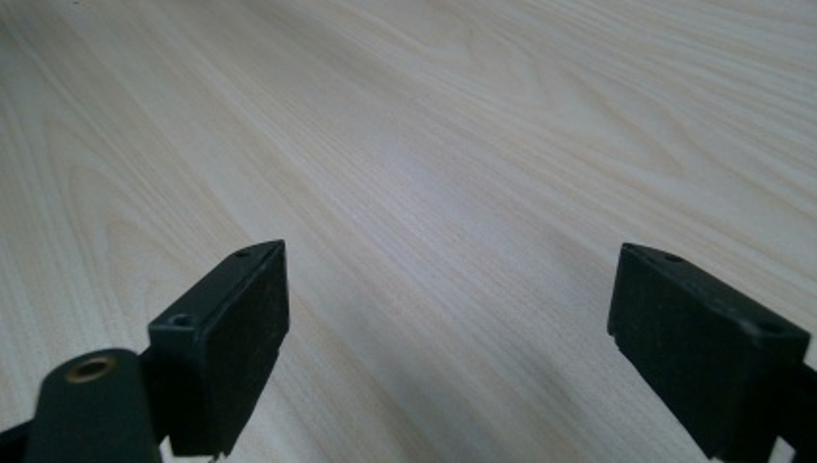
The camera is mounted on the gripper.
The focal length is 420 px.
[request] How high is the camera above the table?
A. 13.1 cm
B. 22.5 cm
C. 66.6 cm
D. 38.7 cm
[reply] A. 13.1 cm
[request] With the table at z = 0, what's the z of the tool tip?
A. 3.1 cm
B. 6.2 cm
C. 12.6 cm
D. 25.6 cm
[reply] A. 3.1 cm
